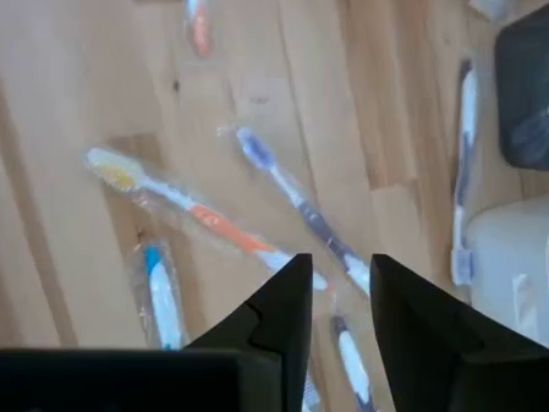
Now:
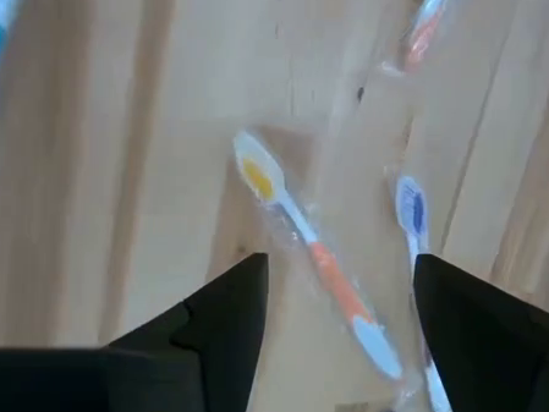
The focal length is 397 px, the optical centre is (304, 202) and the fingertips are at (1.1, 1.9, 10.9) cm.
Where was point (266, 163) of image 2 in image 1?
[120, 163]
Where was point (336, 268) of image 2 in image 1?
[226, 222]
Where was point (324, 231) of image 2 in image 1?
[198, 195]
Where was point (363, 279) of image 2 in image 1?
[250, 220]
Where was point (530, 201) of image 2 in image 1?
[370, 107]
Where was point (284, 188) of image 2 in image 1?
[144, 175]
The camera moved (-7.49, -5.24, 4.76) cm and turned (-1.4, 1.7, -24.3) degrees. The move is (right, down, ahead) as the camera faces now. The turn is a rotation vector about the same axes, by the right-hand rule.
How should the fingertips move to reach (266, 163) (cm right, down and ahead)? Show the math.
Match in image 1: (120, 163)
Lens distortion: small
With the camera's turn undone = (120, 163) rotated by (1.4, -1.7, 24.3) degrees = (140, 77)
Disparity in x = 140 − 266 = -126 px
Pixels from centre = 140 − 304 = -164 px
Depth = (focal length × move right − pixels from centre × move ahead) ÷ disparity = (397 × (-7.49) − (-164) × 4.76) ÷ (-126) = (-2973.53 − (-780.64)) ÷ (-126) = -2192.89 ÷ (-126) = 17.4 cm
Right of the camera = (x − centre x) × depth ÷ focal length = (266 − 304) × 17.4 ÷ 397 = -1.7 cm
Down from the camera = (y − centre y) × depth ÷ focal length = (163 − 202) × 17.4 ÷ 397 = -1.7 cm
Offset = (right, down, depth) − fingertips = (-1.7, -1.7, 17.4) − (1.1, 1.9, 10.9) = (-2.8, -3.6, 6.5) cm
If I closed now, would that point be between the fingertips? no
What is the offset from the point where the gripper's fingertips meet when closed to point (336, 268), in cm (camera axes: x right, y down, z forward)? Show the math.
Match in image 1: (226, 222)
Lens distortion: small
With the camera's turn undone = (226, 222) rotated by (1.4, -1.7, 24.3) degrees = (215, 176)
Disparity in x = 215 − 336 = -121 px
Pixels from centre = 215 − 304 = -89 px
Depth = (focal length × move right − pixels from centre × move ahead) ÷ disparity = (397 × (-7.49) − (-89) × 4.76) ÷ (-121) = (-2973.53 − (-423.64)) ÷ (-121) = -2549.89 ÷ (-121) = 21.1 cm
Right of the camera = (x − centre x) × depth ÷ focal length = (336 − 304) × 21.1 ÷ 397 = 1.7 cm
Down from the camera = (y − centre y) × depth ÷ focal length = (268 − 202) × 21.1 ÷ 397 = 3.5 cm
Offset = (right, down, depth) − fingertips = (1.7, 3.5, 21.1) − (1.1, 1.9, 10.9) = (0.6, 1.6, 10.2) cm
If I closed now, would that point be between the fingertips? no
